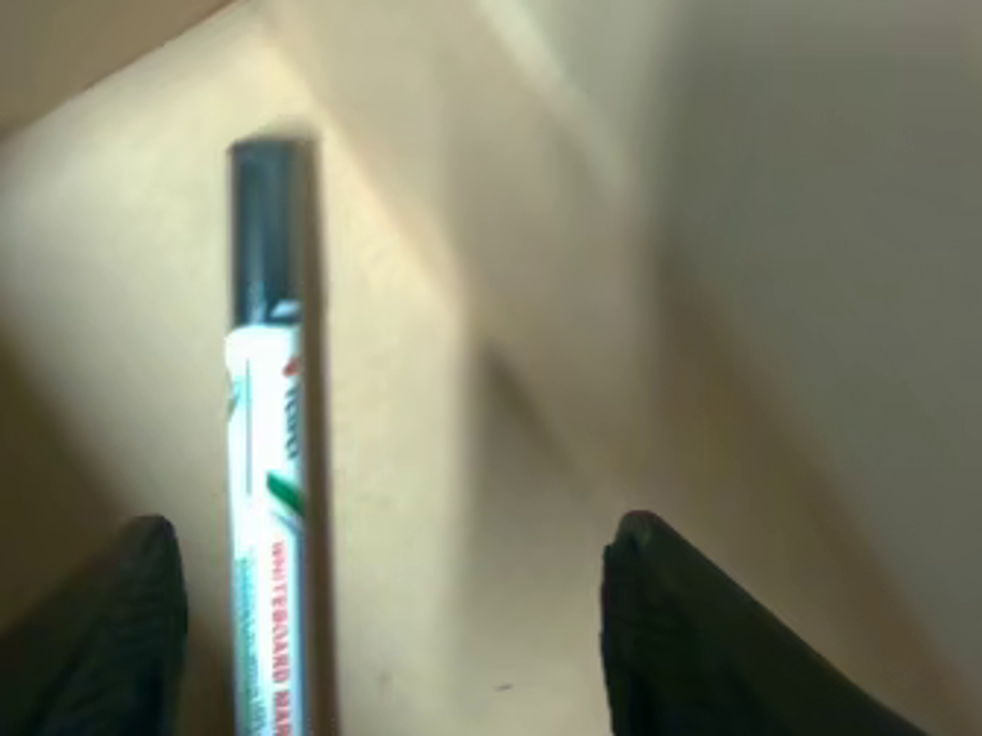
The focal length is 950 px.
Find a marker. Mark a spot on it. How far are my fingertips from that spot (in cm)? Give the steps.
Where the fingertips would meet: at (387, 591), depth ~ 9.5 cm
Marker: at (271, 168), depth ~ 20.0 cm
Forward = object depth - fingertip depth = 20.0 - 9.5 = 10.5 cm
Right of the fingertips ~ -2.5 cm
Down from the fingertips ~ -5.0 cm
Straight-line distance = sqrt(forward**2 + right**2 + down**2) = sqrt(10.5**2 + (-2.5)**2 + (-5.0)**2) = 11.9 cm
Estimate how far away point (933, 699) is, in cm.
12.1
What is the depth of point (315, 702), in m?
0.193
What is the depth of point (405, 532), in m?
0.203
